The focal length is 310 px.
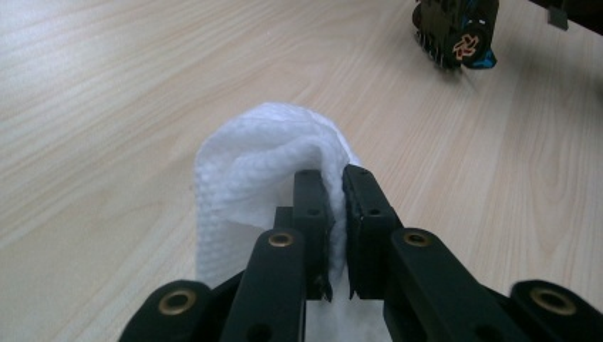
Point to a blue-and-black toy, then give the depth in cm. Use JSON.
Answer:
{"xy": [475, 47], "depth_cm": 20.7}

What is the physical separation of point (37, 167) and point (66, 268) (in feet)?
0.159

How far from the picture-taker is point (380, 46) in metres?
0.235

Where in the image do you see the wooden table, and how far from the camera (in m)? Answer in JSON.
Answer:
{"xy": [107, 107], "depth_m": 0.153}

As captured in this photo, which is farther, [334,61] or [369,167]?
[334,61]

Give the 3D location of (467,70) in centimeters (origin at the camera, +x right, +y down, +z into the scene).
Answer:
(13.1, -8.0, 24.3)

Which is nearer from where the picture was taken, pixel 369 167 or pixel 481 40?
pixel 369 167

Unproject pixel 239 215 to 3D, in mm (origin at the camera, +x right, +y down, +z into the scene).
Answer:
(-20, 14, 100)

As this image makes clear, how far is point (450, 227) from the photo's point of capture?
0.516 ft

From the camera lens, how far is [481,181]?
0.589 ft

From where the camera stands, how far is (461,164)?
0.604 feet

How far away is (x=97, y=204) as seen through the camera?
126mm

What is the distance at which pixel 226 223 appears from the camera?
0.330 feet

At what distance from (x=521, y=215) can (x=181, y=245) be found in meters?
0.178

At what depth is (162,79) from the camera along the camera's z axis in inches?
6.72

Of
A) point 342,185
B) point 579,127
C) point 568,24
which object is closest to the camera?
point 342,185

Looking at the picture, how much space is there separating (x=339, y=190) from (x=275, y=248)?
0.034m

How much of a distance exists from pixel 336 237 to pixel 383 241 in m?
0.018

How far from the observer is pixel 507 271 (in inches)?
5.90
